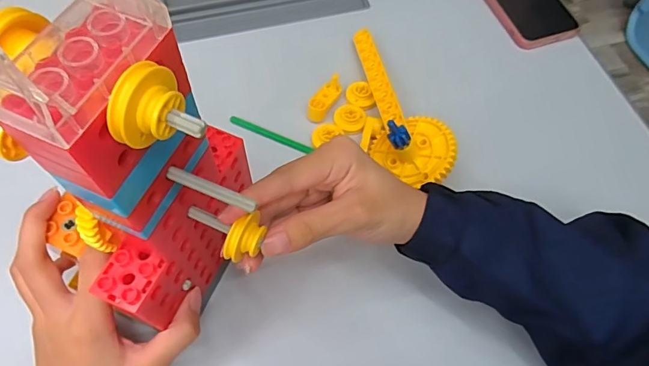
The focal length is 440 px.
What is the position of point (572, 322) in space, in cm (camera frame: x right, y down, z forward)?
(16.0, 9.0, 28.1)

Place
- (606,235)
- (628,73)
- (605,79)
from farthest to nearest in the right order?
(628,73), (605,79), (606,235)

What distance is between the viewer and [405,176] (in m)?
0.391

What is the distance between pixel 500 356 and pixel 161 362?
0.252 m

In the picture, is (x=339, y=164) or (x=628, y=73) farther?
(x=628, y=73)

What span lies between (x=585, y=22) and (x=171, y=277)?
172.5 cm

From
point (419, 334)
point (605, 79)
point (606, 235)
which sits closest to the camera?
point (606, 235)

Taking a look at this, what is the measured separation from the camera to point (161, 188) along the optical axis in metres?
0.214

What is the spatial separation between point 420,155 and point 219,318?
0.719 ft

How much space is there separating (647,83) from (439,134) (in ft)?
4.375

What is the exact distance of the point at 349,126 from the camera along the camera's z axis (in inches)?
16.96

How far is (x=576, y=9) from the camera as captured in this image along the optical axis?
4.943 feet

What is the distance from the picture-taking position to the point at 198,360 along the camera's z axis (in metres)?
0.333

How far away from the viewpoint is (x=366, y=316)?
363 mm

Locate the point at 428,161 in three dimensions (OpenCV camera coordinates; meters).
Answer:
(0.092, -0.019, 0.387)

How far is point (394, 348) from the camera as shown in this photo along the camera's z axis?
356mm

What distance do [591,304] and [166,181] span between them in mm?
270

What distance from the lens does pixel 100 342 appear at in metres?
0.272

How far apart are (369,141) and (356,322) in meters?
0.167

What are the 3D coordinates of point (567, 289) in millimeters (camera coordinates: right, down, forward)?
(157, 69, 282)

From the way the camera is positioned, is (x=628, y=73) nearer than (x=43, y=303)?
No

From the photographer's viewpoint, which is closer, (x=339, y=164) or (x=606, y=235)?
(x=339, y=164)

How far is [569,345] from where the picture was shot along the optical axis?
0.286 metres
